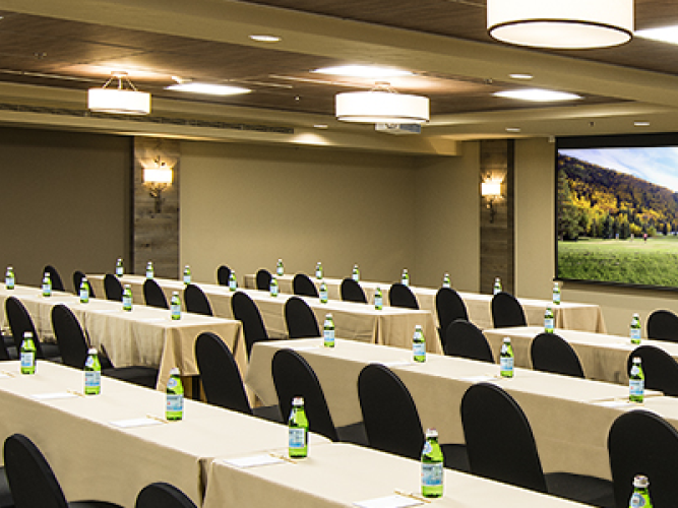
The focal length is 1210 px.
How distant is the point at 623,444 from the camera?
3867 mm

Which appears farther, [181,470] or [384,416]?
[384,416]

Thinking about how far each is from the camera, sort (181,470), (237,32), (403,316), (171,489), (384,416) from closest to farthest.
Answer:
(171,489)
(181,470)
(384,416)
(237,32)
(403,316)

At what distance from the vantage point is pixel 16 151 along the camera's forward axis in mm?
14783

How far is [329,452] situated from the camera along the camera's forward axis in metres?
3.90

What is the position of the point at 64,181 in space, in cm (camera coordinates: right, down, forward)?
(-315, -86, 1515)

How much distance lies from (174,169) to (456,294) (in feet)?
20.6

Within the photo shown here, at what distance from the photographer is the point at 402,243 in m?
18.1

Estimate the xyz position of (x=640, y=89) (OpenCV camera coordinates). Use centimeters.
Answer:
(230, -126, 907)

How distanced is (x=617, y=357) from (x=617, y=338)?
2.18 ft

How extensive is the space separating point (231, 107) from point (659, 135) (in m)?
4.94

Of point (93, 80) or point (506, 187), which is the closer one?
point (93, 80)

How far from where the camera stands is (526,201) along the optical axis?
16085 millimetres

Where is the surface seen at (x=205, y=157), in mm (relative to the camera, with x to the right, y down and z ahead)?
(-1650, -1229, 16140)

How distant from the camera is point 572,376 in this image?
6.33 metres

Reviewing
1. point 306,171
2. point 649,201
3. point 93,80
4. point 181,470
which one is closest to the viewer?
point 181,470

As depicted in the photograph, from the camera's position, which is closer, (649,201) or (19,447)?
(19,447)

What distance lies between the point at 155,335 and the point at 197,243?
27.0 ft

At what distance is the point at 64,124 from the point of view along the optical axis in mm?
13555

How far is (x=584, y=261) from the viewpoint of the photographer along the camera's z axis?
15317mm

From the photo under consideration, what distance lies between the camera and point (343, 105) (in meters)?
9.39

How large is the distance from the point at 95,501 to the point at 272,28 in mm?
2965

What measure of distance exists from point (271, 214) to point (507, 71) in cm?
902
